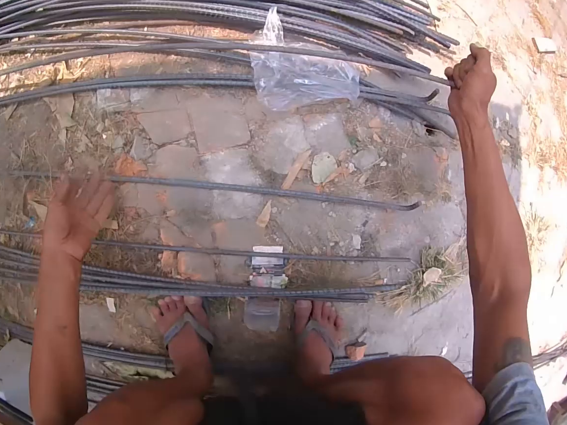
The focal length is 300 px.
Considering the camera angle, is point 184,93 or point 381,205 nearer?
point 184,93

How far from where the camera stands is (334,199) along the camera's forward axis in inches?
22.41

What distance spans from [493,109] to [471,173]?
0.403m

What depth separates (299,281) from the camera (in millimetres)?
580

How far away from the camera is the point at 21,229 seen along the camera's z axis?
1.568ft

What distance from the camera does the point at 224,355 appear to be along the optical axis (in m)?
0.595

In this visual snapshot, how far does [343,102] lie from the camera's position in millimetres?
547

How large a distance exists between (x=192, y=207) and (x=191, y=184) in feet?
0.144

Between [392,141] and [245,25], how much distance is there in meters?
0.362

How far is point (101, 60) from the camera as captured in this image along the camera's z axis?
0.468 meters

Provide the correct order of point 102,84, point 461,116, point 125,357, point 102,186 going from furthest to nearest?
1. point 125,357
2. point 102,84
3. point 102,186
4. point 461,116

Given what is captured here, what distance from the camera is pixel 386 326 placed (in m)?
0.642

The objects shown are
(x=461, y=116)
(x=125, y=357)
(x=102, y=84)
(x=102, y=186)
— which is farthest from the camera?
(x=125, y=357)

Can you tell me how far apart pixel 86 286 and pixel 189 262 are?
23.8 centimetres

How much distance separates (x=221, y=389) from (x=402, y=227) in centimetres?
54.2

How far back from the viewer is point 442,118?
1.877ft

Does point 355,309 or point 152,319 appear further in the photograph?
point 355,309

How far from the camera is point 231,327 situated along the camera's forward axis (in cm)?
58.8

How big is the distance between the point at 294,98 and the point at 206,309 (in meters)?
0.427

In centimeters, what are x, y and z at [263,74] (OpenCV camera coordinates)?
(-3.1, -23.2, 46.8)

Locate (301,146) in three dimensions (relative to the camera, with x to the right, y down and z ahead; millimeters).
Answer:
(33, -121, 540)

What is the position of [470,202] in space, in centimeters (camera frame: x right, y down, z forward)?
(26.3, -1.5, 36.3)

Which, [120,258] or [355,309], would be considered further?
[355,309]
